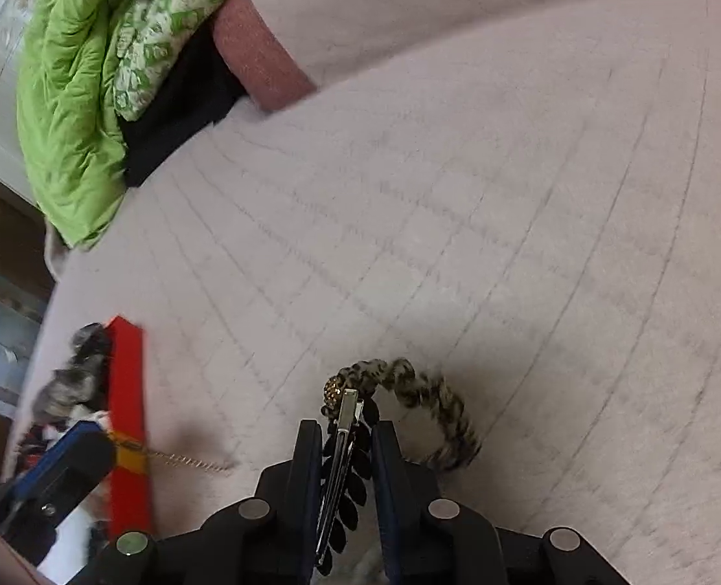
**Question:** Guess how far the spot at pixel [131, 277] is from the lens.
(A) 28.0 centimetres (B) 13.0 centimetres (C) 41.0 centimetres (D) 19.0 centimetres
**Answer:** (C) 41.0 centimetres

**Question:** Which one is deeper in the image, the spot at pixel [158, 274] or the spot at pixel [650, 322]?
(A) the spot at pixel [158, 274] (B) the spot at pixel [650, 322]
**Answer:** (A) the spot at pixel [158, 274]

**Question:** Looking at this photo, is the spot at pixel [65, 202] or the spot at pixel [544, 197] farther from where the picture was taken?
(A) the spot at pixel [544, 197] (B) the spot at pixel [65, 202]
**Answer:** (B) the spot at pixel [65, 202]

**Question:** the depth at the spot at pixel [513, 409]?
(A) 14.6 centimetres (B) 32.4 centimetres (C) 21.7 centimetres (D) 9.8 centimetres
**Answer:** (A) 14.6 centimetres

**Question:** Distance of the spot at pixel [477, 570] from the lens?
(A) 18.6 centimetres (B) 5.7 centimetres (C) 10.3 centimetres (D) 3.2 centimetres
**Answer:** (B) 5.7 centimetres

**Question:** Taking depth into account, what's the distance between the spot at pixel [131, 277] and the spot at pixel [477, 570]?
(A) 46.0 centimetres (B) 13.4 centimetres (C) 24.9 centimetres
**Answer:** (A) 46.0 centimetres

